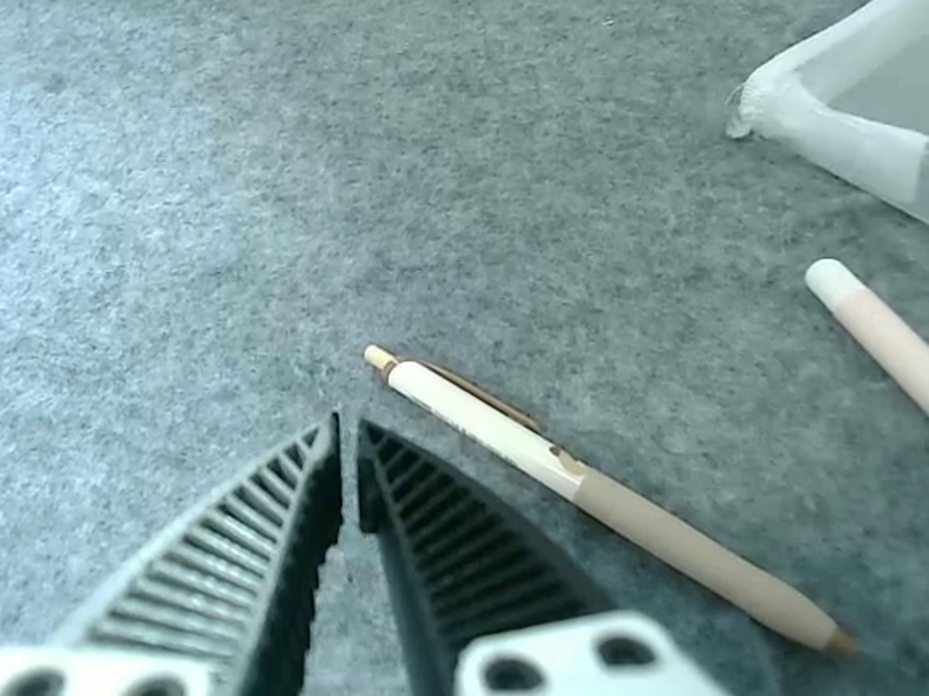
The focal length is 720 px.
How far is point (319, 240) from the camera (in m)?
0.241
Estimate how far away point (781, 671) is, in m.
0.158
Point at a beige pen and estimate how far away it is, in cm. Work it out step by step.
Position in the image: (592, 495)
Edge pixels: (368, 345), (849, 651)
Span in the image = √((849 − 368)² + (651 − 345)²) = 570 px
True span ≈ 13.4 cm
Depth = focal length × true span ÷ span in the image = 720 × 13.4 ÷ 570 = 16.9 cm
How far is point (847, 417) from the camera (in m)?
0.179
